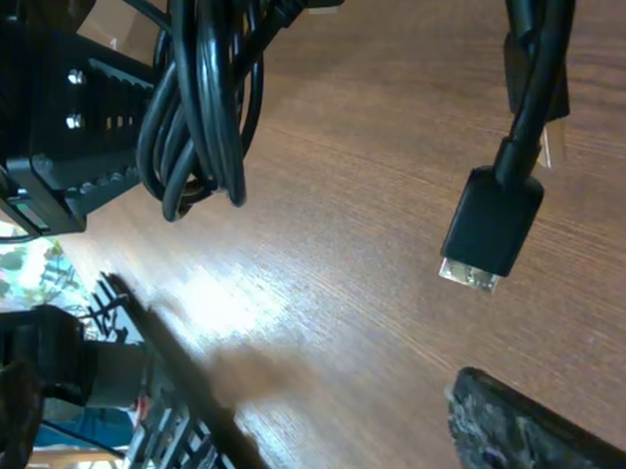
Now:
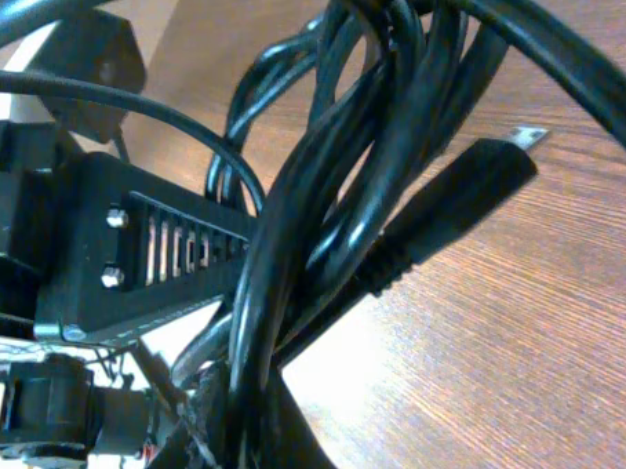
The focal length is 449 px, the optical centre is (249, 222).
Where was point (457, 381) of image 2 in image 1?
[451, 322]
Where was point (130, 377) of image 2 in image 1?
[123, 331]
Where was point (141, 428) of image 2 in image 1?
[135, 379]
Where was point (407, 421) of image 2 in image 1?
[400, 363]
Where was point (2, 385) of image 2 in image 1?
out of view
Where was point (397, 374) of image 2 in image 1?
[391, 318]
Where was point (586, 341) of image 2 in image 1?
[584, 276]
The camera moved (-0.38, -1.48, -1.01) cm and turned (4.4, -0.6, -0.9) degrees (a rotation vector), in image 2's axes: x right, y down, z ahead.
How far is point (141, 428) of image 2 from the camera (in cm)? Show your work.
In image 1: (135, 379)
Lens distortion: small
Without the rotation = (135, 379) rotated by (-4.4, 0.6, 0.9) degrees = (134, 417)
Disparity in y = 417 − 428 = -11 px
Pixels from centre = 417 − 222 = 195 px
Depth = (focal length × move down − pixels from centre × move ahead) / disparity = (449 × (-1.48) − 195 × (-1.01)) / (-11) = (-664.52 − (-196.95)) / (-11) = -467.57 / (-11) = 42.5 cm
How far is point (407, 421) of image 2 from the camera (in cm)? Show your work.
In image 1: (400, 363)
Lens distortion: small
Without the rotation = (400, 363) rotated by (-4.4, 0.6, 0.9) degrees = (407, 405)
Disparity in y = 405 − 421 = -16 px
Pixels from centre = 405 − 222 = 183 px
Depth = (focal length × move down − pixels from centre × move ahead) / disparity = (449 × (-1.48) − 183 × (-1.01)) / (-16) = (-664.52 − (-184.83)) / (-16) = -479.69 / (-16) = 30.0 cm
